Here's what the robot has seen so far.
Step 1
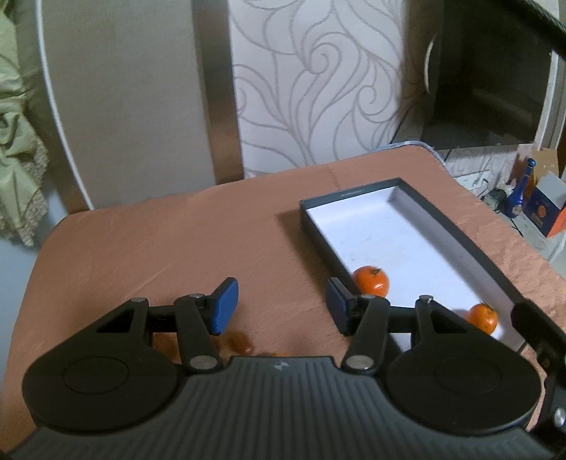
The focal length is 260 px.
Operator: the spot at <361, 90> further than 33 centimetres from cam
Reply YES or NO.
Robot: YES
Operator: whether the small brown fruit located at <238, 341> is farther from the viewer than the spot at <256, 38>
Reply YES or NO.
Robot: NO
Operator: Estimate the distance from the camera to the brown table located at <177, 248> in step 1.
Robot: Roughly 33.6 centimetres from the viewpoint.
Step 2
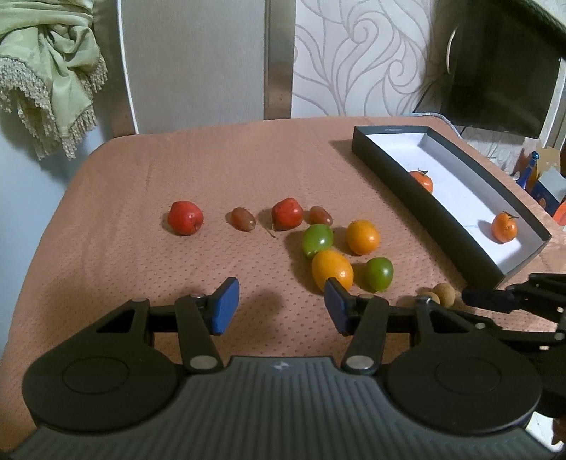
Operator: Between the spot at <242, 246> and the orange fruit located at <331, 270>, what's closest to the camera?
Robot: I'd say the orange fruit located at <331, 270>.
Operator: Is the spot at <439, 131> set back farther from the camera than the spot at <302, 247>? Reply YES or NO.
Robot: YES
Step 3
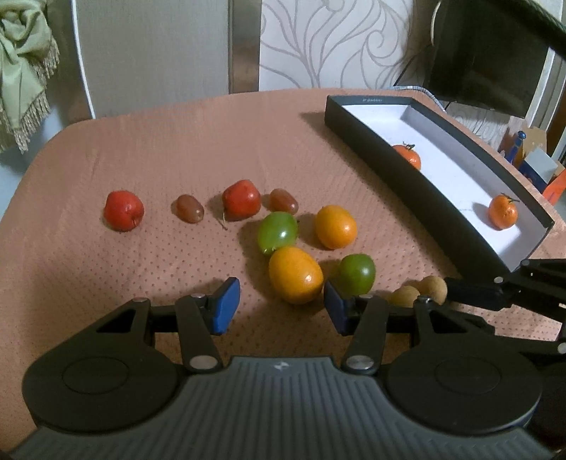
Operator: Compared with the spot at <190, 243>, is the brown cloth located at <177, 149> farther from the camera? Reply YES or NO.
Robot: YES
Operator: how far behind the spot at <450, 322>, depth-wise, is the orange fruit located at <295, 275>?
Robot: Around 8.0 centimetres deeper.
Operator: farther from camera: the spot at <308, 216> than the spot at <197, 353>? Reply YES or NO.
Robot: YES
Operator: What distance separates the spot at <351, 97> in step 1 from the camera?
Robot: About 54.1 centimetres.
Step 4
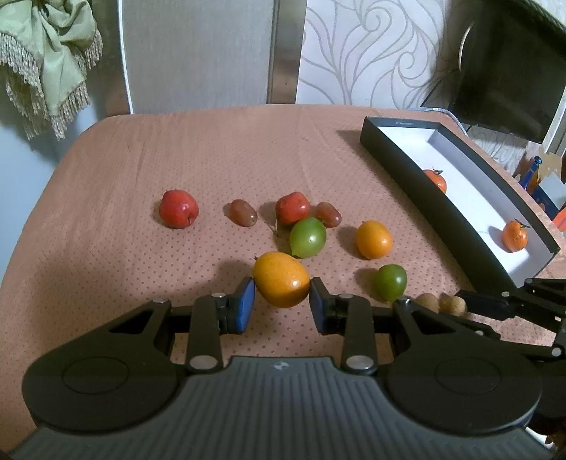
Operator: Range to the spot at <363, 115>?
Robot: The depth is 45.3 centimetres.
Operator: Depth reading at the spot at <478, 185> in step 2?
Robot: That's 33.2 centimetres.
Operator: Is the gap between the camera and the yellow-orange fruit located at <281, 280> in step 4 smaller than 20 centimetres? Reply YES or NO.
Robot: YES
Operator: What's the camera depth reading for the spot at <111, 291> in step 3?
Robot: I'd estimate 15.7 centimetres.
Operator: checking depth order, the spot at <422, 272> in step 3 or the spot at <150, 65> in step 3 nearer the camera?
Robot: The spot at <422, 272> in step 3, I think.
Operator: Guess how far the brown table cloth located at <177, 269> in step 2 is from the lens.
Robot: The brown table cloth located at <177, 269> in step 2 sits about 22.2 centimetres away.
